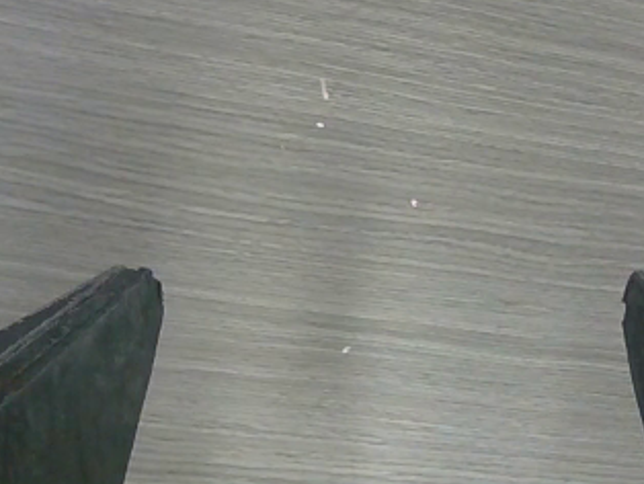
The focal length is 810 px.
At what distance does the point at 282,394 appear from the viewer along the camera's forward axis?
1.131 feet

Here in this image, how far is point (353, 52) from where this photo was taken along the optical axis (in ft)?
1.231

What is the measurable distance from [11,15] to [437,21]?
7.61 inches

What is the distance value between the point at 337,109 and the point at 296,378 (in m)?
0.121

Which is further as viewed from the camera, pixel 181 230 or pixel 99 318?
pixel 181 230

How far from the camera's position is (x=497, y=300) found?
0.361m

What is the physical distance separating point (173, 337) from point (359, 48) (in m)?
0.156

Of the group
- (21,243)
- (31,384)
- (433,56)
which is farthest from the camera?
(433,56)

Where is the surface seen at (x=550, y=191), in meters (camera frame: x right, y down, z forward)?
(0.109, -0.024, 0.373)

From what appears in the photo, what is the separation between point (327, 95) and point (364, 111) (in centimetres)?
1.9

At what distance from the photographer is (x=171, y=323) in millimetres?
346

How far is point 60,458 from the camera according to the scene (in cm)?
11.3

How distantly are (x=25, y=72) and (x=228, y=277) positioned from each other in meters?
0.125

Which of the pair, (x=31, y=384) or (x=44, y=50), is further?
(x=44, y=50)

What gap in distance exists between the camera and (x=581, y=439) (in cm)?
35.4

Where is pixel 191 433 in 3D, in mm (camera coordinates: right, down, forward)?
(-52, 77, 339)

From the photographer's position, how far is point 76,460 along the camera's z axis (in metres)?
0.118

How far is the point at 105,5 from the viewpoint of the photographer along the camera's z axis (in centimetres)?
36.7

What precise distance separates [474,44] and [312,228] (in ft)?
0.399

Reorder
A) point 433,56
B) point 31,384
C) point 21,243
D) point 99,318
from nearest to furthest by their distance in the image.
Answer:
point 31,384 → point 99,318 → point 21,243 → point 433,56

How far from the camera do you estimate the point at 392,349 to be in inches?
13.88

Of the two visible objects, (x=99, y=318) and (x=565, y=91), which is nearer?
(x=99, y=318)

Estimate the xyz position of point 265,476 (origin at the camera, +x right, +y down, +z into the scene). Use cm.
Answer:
(-2.2, 9.5, 33.8)
